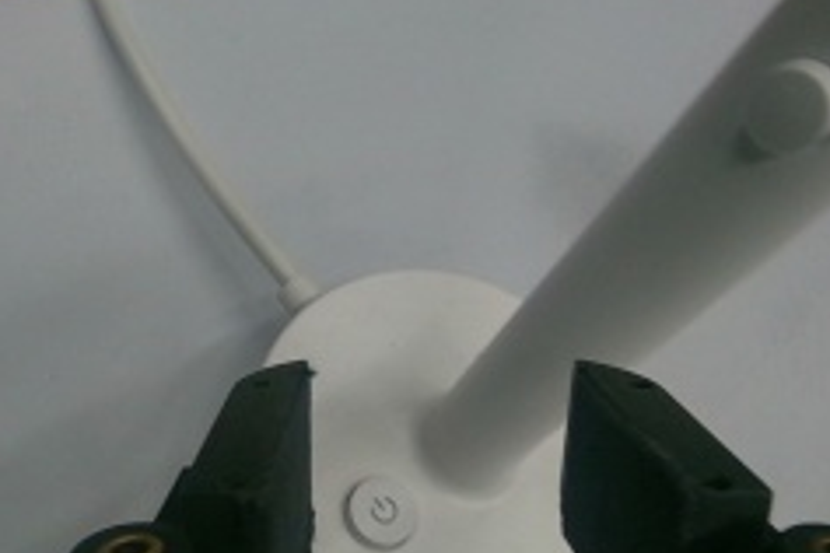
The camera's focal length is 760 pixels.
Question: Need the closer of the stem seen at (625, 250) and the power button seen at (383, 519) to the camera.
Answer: The stem.

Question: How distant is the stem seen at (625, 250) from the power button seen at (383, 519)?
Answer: 80mm.

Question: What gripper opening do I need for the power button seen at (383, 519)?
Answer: 15mm.

